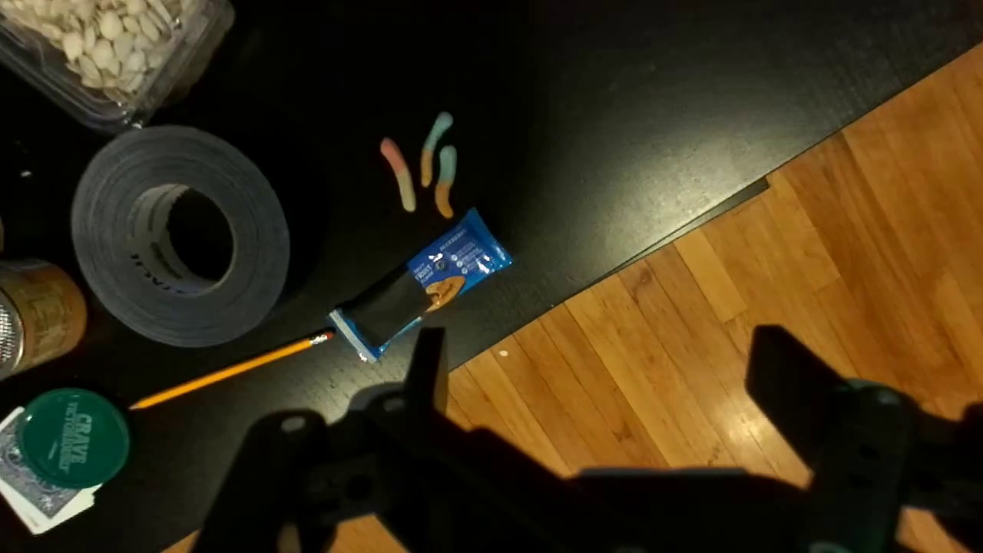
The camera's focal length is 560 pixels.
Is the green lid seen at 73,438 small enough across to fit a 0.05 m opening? no
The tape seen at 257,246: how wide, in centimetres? 15.6 cm
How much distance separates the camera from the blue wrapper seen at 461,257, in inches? 16.3 in
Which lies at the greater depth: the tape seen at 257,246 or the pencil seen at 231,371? the pencil
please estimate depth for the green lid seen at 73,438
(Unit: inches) 18.2 in
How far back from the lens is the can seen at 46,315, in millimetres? 409 mm
